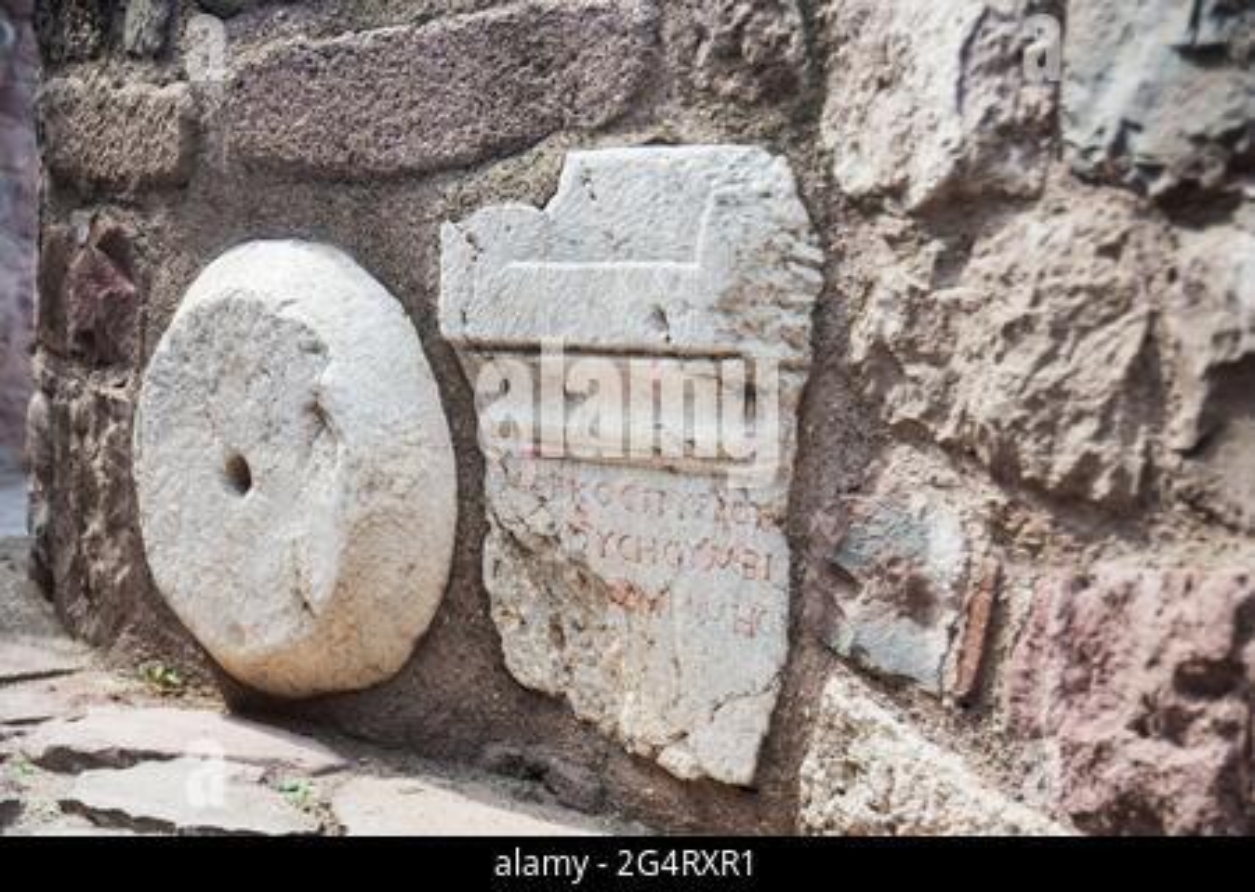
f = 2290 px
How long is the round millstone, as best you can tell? 1.6 ft
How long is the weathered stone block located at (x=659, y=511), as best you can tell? 2.0 ft
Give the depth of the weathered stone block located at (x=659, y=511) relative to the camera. 7.5 ft
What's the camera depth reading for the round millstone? 8.1 ft
